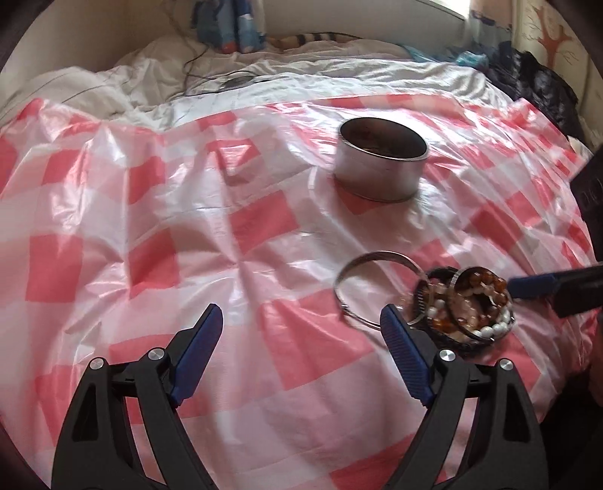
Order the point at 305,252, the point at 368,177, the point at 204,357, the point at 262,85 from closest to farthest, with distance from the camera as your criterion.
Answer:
1. the point at 204,357
2. the point at 305,252
3. the point at 368,177
4. the point at 262,85

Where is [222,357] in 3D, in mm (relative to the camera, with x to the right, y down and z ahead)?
(-45, 66, 121)

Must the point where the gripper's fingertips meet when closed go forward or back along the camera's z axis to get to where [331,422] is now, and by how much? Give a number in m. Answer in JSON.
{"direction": "back", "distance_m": 0.037}

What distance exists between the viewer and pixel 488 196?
19.8 centimetres

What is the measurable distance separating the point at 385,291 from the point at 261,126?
0.253 m

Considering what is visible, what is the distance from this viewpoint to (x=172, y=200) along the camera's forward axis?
195 mm

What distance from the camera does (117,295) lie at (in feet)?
0.495

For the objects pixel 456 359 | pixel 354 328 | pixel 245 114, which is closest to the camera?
pixel 456 359

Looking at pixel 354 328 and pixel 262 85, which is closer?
pixel 354 328

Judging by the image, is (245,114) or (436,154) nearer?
(436,154)

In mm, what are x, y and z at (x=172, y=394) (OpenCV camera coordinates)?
(-41, 48, 55)

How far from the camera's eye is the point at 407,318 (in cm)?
13.7

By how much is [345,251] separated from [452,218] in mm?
119

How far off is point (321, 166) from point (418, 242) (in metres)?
0.122

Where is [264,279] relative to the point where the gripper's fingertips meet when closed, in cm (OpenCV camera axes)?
(-2.5, -1.0, 3.4)

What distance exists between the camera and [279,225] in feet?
0.624

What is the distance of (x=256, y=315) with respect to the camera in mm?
139

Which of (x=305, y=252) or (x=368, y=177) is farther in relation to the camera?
(x=368, y=177)

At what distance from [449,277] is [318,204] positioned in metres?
0.124

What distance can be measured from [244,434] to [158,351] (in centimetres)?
6.7

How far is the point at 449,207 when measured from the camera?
0.198 metres

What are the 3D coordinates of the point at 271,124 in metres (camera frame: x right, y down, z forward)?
(-0.038, -0.162, 0.279)

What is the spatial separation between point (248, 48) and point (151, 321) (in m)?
0.912

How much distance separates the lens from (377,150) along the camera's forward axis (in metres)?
0.249

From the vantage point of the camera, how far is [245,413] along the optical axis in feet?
0.318

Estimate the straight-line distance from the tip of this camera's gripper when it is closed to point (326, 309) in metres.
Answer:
0.023

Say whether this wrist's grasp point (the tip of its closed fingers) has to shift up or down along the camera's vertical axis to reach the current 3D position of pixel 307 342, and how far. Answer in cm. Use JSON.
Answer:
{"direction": "down", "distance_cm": 2.0}
